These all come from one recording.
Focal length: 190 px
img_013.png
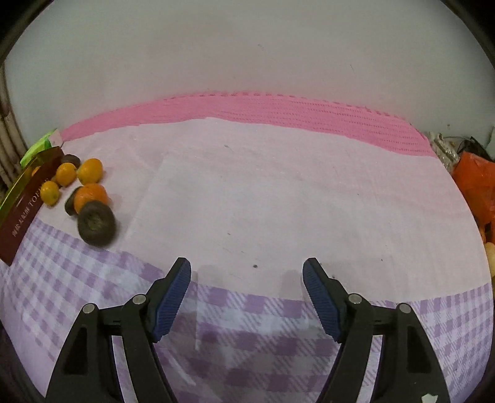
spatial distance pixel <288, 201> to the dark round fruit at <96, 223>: 18 cm.
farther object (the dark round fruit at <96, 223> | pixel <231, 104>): Pixel <231, 104>.
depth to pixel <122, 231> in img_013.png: 15 cm.
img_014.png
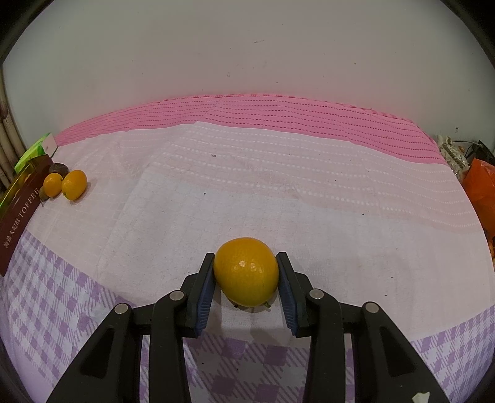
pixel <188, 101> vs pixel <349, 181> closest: Pixel <349, 181>.
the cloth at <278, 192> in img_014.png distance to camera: 17 cm.
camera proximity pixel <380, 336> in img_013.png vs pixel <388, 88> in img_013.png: Pixel <380, 336> in img_013.png.
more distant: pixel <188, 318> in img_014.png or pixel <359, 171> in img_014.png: Pixel <359, 171> in img_014.png.
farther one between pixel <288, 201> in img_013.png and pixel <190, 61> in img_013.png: Pixel <190, 61> in img_013.png.
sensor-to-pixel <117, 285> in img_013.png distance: 11 cm.
